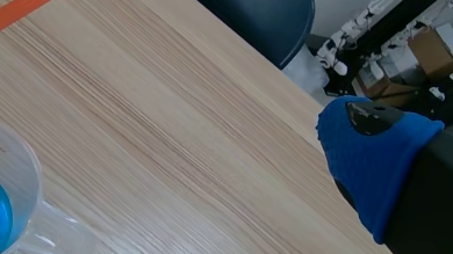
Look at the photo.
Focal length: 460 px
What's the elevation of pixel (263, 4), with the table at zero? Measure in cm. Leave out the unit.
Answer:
2.6
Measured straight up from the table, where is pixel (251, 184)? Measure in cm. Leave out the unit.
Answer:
0.0
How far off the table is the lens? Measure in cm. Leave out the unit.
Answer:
33.5
